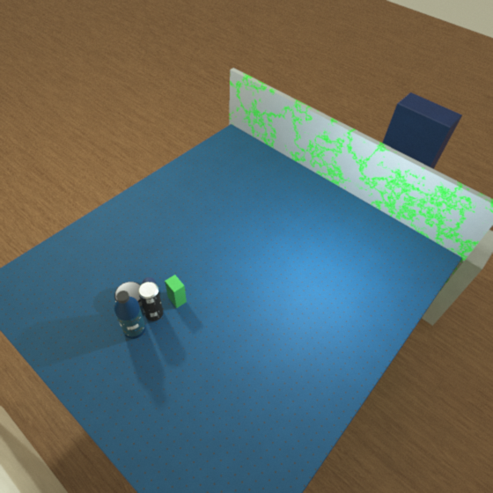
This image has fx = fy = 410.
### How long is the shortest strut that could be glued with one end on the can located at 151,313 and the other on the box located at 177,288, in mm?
35

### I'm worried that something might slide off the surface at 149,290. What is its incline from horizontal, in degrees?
1

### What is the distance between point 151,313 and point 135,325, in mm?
64

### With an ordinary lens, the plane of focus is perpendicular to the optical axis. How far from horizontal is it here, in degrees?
38

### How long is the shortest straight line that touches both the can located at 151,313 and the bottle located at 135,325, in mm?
12

